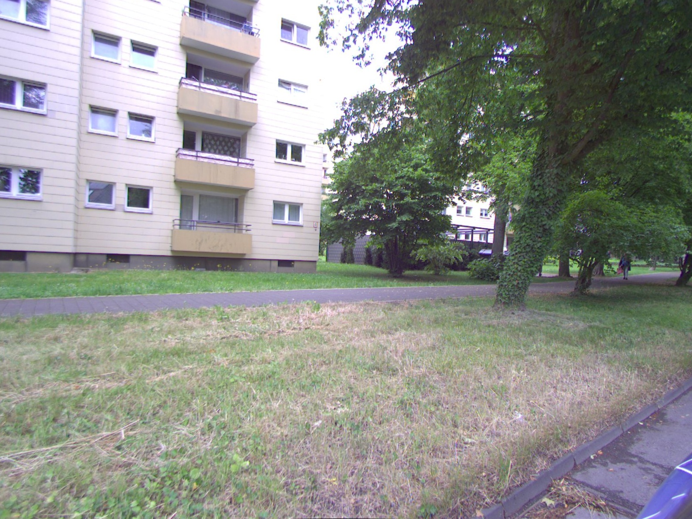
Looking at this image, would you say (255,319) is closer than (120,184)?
Yes

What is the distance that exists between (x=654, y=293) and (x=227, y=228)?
16481 mm

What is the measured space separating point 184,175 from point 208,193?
6.91 feet

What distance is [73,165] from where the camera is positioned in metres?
14.0

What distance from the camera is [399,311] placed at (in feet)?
27.1

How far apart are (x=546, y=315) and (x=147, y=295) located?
820 cm

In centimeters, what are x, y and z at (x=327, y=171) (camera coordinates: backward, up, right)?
(-1962, 386, -85)

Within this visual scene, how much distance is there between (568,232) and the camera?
1125cm

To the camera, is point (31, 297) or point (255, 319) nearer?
point (255, 319)

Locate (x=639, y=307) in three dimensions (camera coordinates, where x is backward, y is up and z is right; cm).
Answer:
(-1070, -116, 730)

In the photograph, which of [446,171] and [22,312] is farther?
[446,171]

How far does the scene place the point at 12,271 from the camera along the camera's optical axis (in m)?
12.8

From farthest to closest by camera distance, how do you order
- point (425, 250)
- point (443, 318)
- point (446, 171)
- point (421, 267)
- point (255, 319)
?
1. point (421, 267)
2. point (425, 250)
3. point (446, 171)
4. point (443, 318)
5. point (255, 319)

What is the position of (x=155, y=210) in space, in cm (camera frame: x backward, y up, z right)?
(-1666, 183, -740)

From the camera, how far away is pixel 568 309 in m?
9.31

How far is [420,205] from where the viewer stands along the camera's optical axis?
16543 mm

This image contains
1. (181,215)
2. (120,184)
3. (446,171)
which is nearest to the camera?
(446,171)

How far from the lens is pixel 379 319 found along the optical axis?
7.40 meters

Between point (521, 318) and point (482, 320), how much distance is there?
0.94 meters

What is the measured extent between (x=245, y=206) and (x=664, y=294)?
15847 mm

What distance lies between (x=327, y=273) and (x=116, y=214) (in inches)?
330

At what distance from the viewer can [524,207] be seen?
8109 mm

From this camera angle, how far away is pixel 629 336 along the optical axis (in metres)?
6.77
